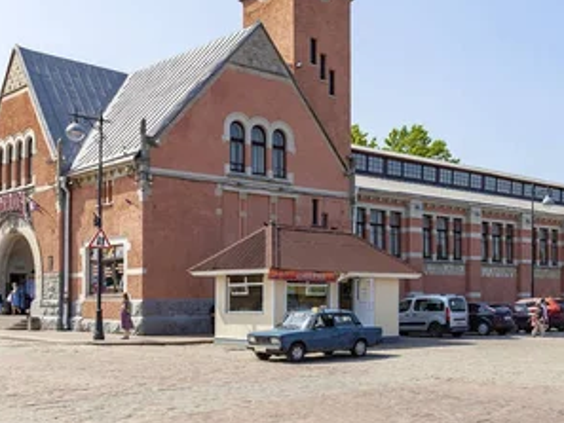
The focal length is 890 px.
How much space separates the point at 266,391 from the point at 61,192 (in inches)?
932

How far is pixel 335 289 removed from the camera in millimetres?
32289

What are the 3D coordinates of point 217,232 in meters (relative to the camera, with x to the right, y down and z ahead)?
(-2.64, 0.85, 37.04)

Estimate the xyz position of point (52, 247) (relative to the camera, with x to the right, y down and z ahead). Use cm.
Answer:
(-990, 153, 3931)

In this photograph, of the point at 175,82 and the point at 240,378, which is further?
the point at 175,82

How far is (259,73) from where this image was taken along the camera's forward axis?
128ft

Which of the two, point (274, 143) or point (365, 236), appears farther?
point (365, 236)

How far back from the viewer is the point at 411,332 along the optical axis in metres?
37.7

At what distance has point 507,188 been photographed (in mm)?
66950

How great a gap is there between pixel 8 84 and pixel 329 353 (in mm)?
25294

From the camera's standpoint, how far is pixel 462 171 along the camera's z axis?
6320cm

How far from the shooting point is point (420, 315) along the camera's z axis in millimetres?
36713

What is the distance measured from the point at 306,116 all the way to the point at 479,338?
42.6 feet

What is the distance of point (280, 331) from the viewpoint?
24754mm

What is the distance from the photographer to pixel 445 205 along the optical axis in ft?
171

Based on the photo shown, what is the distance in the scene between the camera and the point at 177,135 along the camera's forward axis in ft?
117

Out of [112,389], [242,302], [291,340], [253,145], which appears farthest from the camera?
[253,145]

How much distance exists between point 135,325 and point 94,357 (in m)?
9.33

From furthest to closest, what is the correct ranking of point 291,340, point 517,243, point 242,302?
point 517,243 → point 242,302 → point 291,340

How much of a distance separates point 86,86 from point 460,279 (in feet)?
79.6

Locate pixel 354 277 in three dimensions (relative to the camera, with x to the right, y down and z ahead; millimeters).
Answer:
(2663, 2433, 32758)

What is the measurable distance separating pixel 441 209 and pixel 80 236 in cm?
2274

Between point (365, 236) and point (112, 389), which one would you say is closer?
point (112, 389)
